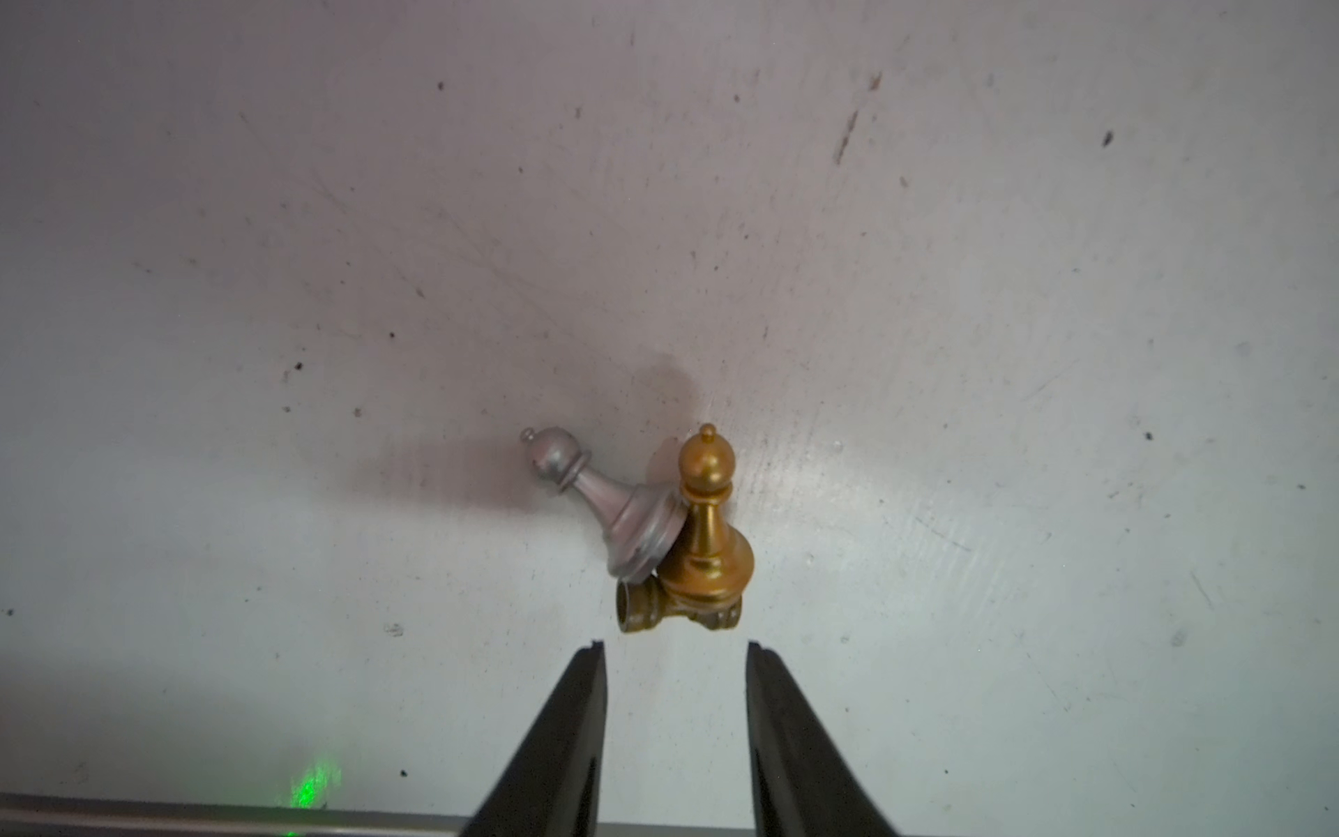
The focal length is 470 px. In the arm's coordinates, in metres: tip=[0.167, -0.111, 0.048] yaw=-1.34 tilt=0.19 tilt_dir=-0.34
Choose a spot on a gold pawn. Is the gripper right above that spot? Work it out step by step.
Gold pawn: at (704, 573)
Spot straight below the gripper: (663, 605)
Error right in the picture ~ 0.009 m
Error up in the picture ~ 0.011 m
Picture right, in the arm's axes = (cos(yaw), sin(yaw)) = (cos(-1.34), sin(-1.34)) = (0.229, -0.973)
Picture up, in the arm's axes = (-sin(yaw), cos(yaw)) = (0.973, 0.229)
Move = error right * picture right + error up * picture up = 0.009 * (0.229, -0.973) + 0.011 * (0.973, 0.229) = (0.013, -0.006) m
New position = tip + move = (0.167, -0.111) + (0.013, -0.006) = (0.180, -0.117) m
Length of the move = sqrt(0.013**2 + (-0.006)**2) = 0.014 m
Lined up (within 0.02 m)? 0.014 < 0.02, so yes
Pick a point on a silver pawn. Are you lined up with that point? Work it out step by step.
Silver pawn: at (644, 513)
Spot straight below the gripper: (663, 605)
Error right in the picture ~ -0.004 m
Error up in the picture ~ 0.023 m
Picture right, in the arm's axes = (cos(yaw), sin(yaw)) = (cos(-1.34), sin(-1.34)) = (0.229, -0.973)
Picture up, in the arm's axes = (-sin(yaw), cos(yaw)) = (0.973, 0.229)
Move = error right * picture right + error up * picture up = -0.004 * (0.229, -0.973) + 0.023 * (0.973, 0.229) = (0.021, 0.009) m
New position = tip + move = (0.167, -0.111) + (0.021, 0.009) = (0.188, -0.102) m
Length of the move = sqrt(0.021**2 + 0.009**2) = 0.023 m
Lined up (within 0.02 m)? 0.023 >= 0.02, so no
